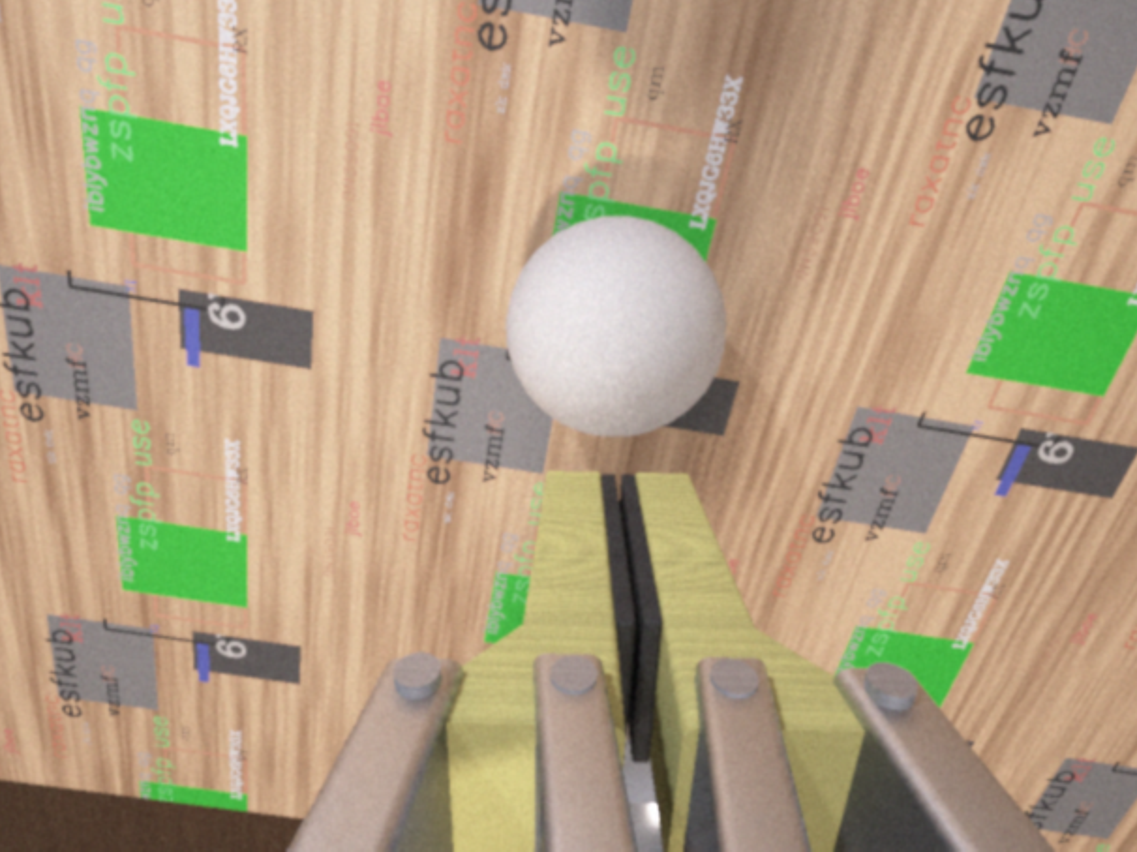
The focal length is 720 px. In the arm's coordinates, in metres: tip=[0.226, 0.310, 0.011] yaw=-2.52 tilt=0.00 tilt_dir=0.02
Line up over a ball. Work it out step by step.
Ball: at (616, 327)
Spot straight below the gripper: (591, 331)
Error right in the image ≈ 0.008 m
Error up in the image ≈ 0.002 m
Image right, in the arm's axes = (cos(yaw), sin(yaw)) = (cos(-2.52), sin(-2.52)) = (-0.813, -0.582)
Image up, in the arm's axes = (-sin(yaw), cos(yaw)) = (0.582, -0.813)
Move = error right · image right + error up · image up = 0.008 · (-0.813, -0.582) + 0.002 · (0.582, -0.813) = (-0.005, -0.006) m
Target = tip + move = (0.226, 0.310) + (-0.005, -0.006) = (0.221, 0.304) m
Length of the move = √((-0.005)² + (-0.006)²) = 0.008 m
Already lined up (within 0.02 m)? 0.008 < 0.02, so yes
